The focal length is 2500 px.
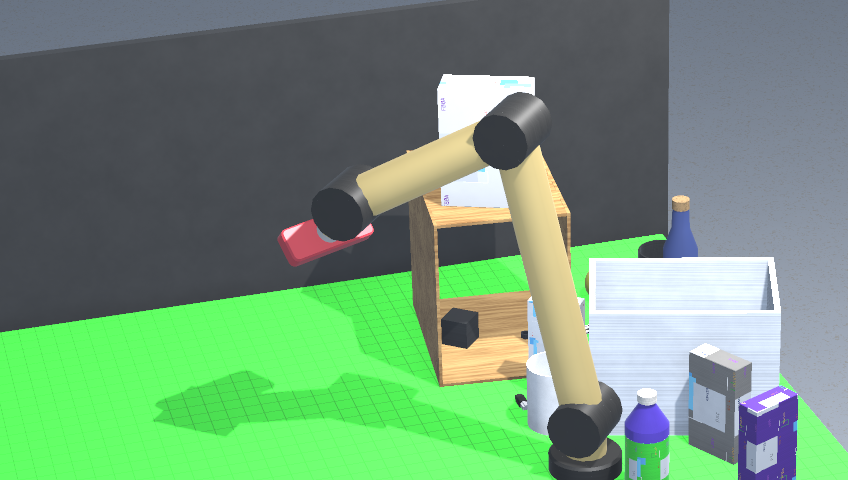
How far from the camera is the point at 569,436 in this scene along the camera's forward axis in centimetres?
385.1

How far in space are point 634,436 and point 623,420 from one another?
0.706ft

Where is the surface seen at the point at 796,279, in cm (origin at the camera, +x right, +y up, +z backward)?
(88.1, -9.3, -591.2)

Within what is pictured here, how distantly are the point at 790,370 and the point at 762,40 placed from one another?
2.036 metres

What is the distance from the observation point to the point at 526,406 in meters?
4.094

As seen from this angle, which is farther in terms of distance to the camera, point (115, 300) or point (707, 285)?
point (115, 300)

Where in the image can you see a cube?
(460,328)

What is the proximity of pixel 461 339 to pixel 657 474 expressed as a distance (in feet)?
1.932

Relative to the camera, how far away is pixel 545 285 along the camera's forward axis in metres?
3.775

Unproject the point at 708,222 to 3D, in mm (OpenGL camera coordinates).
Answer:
(708, 44, -6216)

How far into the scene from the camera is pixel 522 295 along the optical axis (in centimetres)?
446.9

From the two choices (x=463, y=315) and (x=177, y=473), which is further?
(x=463, y=315)

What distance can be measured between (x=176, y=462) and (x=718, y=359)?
876mm

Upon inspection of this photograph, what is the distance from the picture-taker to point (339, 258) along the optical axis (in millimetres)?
4538

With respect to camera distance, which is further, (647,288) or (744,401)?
(647,288)

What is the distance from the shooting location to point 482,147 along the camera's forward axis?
3705mm

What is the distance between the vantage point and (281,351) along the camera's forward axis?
14.171 feet

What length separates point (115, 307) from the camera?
4.461m
